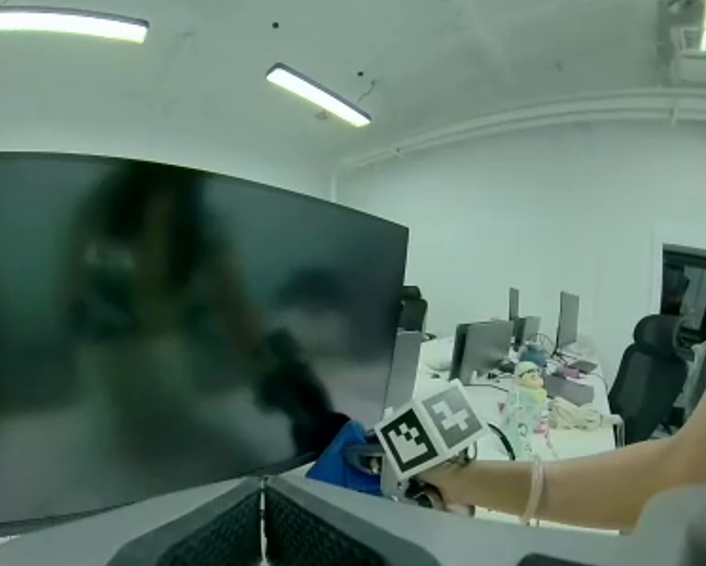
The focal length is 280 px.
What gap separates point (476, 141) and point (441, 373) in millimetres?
2882

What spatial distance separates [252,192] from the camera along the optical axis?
277mm

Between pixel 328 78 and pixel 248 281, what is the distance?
3.46 meters

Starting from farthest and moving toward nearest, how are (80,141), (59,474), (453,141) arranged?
(453,141) → (80,141) → (59,474)

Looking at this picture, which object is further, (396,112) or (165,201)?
(396,112)

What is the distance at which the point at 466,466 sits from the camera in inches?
10.79

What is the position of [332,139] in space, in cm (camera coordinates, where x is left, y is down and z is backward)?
(20.8, -201.0, -397.0)

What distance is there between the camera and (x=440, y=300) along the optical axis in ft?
11.11

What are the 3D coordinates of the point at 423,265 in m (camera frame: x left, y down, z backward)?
(-0.819, -0.206, -3.514)

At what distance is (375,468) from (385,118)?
4043 mm

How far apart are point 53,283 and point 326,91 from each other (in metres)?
2.85

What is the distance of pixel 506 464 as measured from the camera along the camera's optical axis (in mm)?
267

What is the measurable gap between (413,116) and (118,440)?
4.05 metres

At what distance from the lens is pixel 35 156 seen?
0.13 m

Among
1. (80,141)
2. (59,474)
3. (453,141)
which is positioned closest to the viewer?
(59,474)

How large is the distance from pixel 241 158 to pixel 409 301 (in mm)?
2611

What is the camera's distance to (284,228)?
309mm

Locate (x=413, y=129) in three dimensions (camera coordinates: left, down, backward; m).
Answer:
(-0.781, -1.825, -3.466)

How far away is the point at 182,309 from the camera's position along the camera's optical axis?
8.90 inches

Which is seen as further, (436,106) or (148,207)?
(436,106)

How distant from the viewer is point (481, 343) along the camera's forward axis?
1.22m

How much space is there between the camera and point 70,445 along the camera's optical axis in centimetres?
14.0
